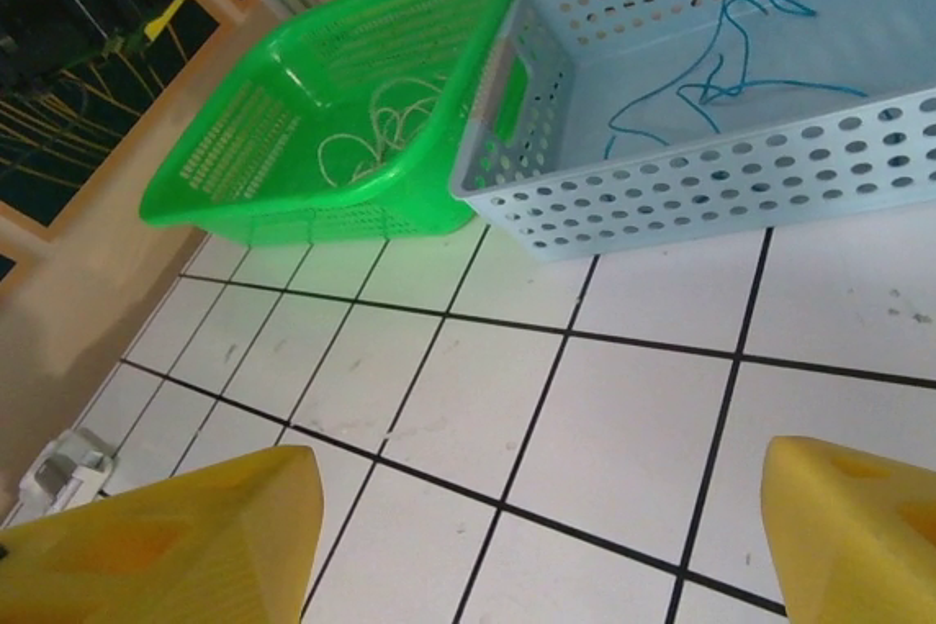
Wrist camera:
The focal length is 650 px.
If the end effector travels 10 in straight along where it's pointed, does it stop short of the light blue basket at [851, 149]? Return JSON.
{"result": false}

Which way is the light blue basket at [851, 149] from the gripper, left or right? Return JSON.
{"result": "right"}

